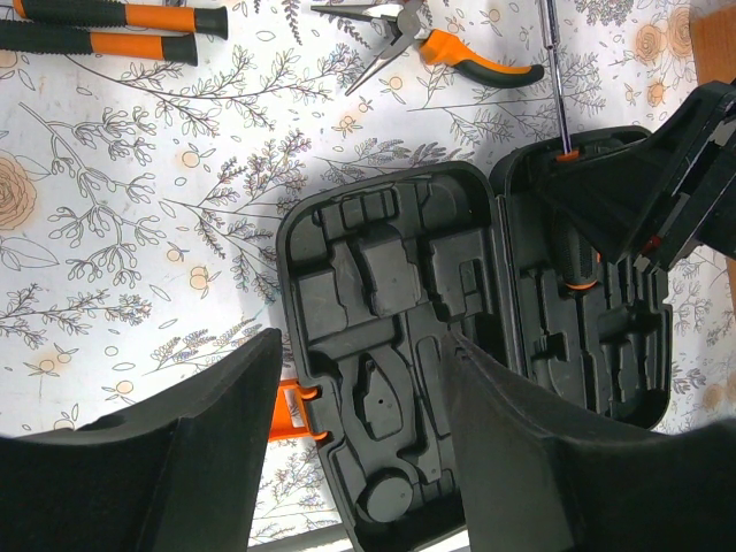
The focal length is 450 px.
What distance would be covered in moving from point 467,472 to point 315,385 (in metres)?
0.162

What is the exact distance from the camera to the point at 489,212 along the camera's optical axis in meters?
0.285

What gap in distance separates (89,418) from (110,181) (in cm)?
13.3

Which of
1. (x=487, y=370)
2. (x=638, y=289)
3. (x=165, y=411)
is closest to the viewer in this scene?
(x=165, y=411)

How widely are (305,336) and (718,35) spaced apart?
396 mm

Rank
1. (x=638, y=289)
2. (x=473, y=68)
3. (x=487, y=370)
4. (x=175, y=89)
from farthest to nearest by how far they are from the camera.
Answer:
1. (x=638, y=289)
2. (x=473, y=68)
3. (x=175, y=89)
4. (x=487, y=370)

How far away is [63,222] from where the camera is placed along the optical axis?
0.757 ft

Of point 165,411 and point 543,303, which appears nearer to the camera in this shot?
point 165,411

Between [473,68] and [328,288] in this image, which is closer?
[328,288]

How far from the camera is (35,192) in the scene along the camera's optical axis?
8.83 inches

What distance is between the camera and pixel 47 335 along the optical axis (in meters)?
0.236

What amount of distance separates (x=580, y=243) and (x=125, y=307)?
0.295 m

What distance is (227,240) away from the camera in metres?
0.262

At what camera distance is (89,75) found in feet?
0.737

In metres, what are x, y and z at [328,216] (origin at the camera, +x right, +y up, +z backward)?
(-0.026, 0.039, -0.271)

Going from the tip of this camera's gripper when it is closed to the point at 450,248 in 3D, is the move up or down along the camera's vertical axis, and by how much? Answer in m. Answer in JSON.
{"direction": "up", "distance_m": 0.040}

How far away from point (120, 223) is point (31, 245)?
0.140 ft

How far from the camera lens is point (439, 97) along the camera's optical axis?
11.61 inches

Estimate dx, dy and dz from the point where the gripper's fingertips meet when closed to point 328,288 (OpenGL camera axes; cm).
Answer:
(-2.1, 1.5, -10.9)

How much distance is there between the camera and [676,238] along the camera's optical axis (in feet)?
0.735

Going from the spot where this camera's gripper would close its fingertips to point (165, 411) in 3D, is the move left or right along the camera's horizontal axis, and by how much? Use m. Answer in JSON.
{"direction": "left", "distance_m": 0.033}

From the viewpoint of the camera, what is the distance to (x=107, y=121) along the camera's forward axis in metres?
0.231

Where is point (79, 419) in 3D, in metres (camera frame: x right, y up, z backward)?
(-0.163, -0.077, -0.248)

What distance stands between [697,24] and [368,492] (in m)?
0.443

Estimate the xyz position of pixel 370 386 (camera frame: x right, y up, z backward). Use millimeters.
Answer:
(0, -67, -286)

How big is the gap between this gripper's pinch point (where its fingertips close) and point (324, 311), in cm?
11.3
